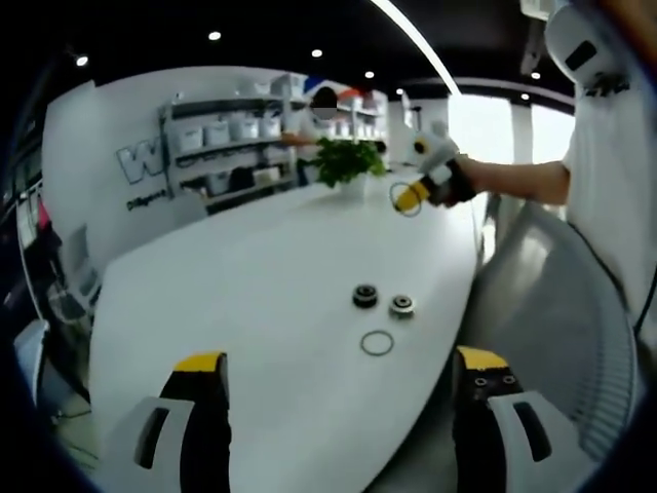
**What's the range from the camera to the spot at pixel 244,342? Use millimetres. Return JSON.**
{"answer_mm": 283}

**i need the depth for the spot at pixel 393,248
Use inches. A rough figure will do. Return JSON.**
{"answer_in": 21}

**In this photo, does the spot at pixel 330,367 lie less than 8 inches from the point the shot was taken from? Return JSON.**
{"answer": false}

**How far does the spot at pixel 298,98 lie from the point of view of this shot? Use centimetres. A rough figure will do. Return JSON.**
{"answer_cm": 229}

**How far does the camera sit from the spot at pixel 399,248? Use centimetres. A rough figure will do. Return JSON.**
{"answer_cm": 52}

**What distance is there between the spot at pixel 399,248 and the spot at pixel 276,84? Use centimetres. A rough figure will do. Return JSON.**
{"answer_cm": 287}

